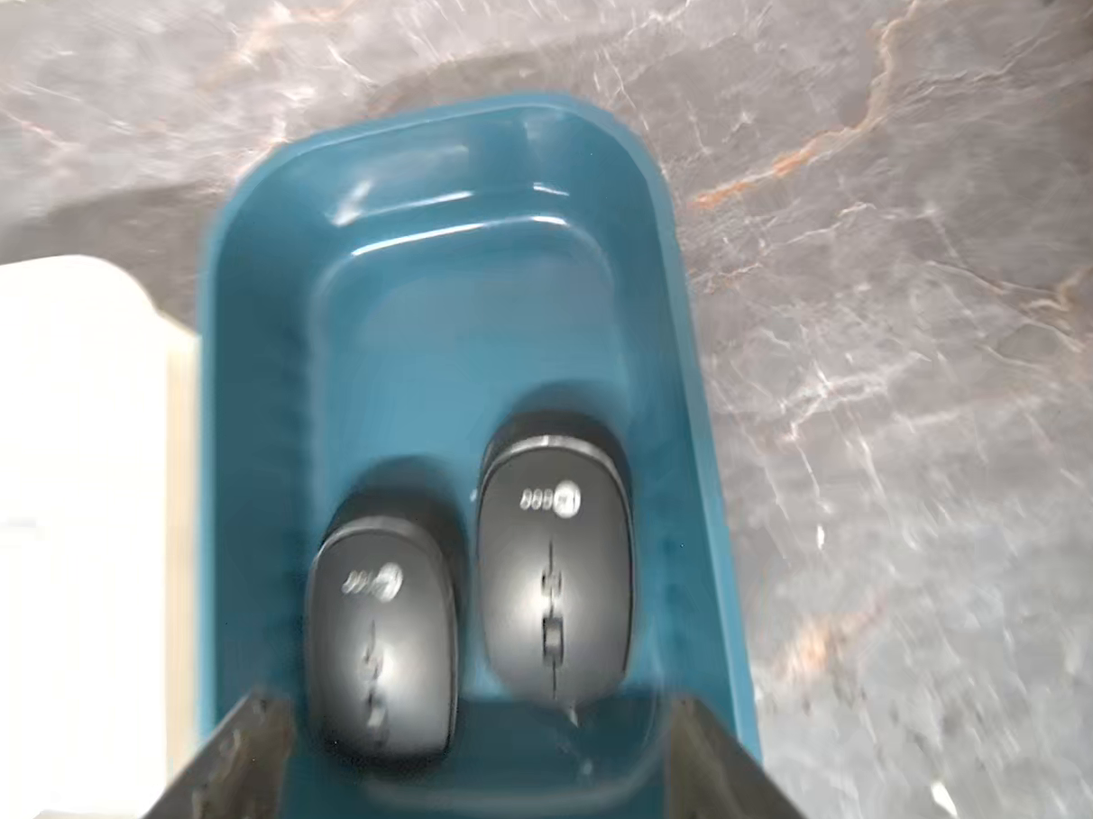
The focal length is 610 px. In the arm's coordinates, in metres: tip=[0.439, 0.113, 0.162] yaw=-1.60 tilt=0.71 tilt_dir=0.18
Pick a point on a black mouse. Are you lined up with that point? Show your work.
Black mouse: at (551, 500)
Where the gripper would land if lowered straight down: (543, 617)
Offset right in the image ≈ 0.004 m
Offset up in the image ≈ 0.036 m
Image right, in the arm's axes = (cos(yaw), sin(yaw)) = (cos(-1.60), sin(-1.60)) = (-0.029, -1.000)
Image up, in the arm's axes = (-sin(yaw), cos(yaw)) = (1.000, -0.029)
Move = offset right × image right + offset up × image up = 0.004 × (-0.029, -1.000) + 0.036 × (1.000, -0.029) = (0.036, -0.005) m
Goal = tip + move = (0.439, 0.113) + (0.036, -0.005) = (0.475, 0.108) m
Length of the move = √(0.036² + (-0.005)²) = 0.036 m
Lined up (within 0.02 m)? 0.036 ≥ 0.02, so no
